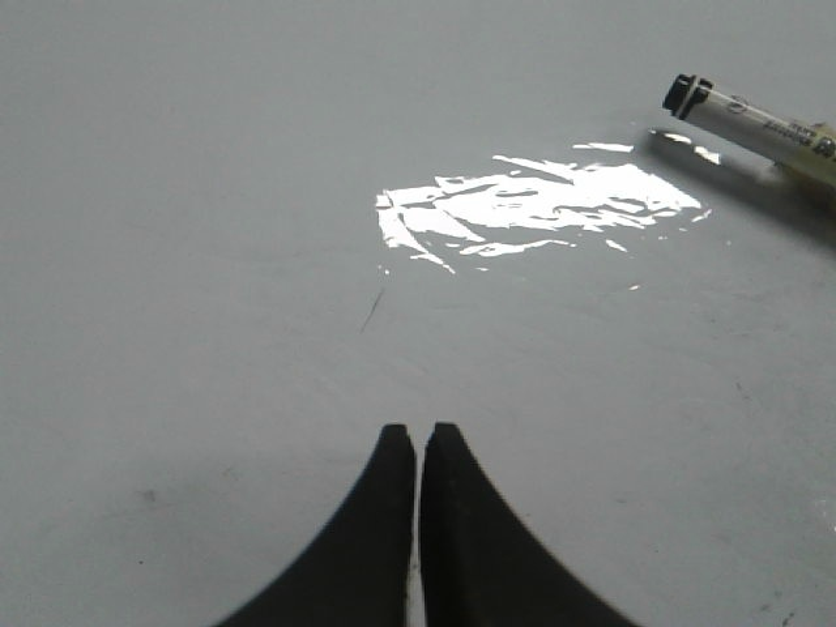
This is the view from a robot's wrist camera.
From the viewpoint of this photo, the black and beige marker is 0.217m away.
